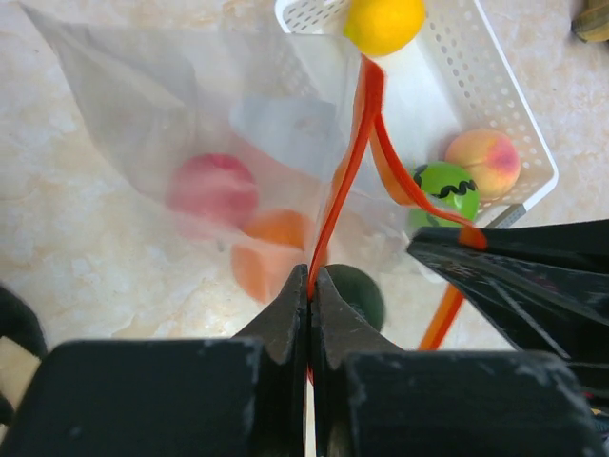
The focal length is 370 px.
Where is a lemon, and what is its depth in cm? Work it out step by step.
Location: (382, 26)
Opposite edges: (344, 28), (421, 28)
Size in the image = 421 - 344 = 77 px
Actual size ~ 8.2 cm
Distance from the camera = focal length * actual size / size in the image = 370 * 8.2 / 77 = 39.4 cm
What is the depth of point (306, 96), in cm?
40.7
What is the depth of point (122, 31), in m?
0.35
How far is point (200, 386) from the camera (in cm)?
3.2
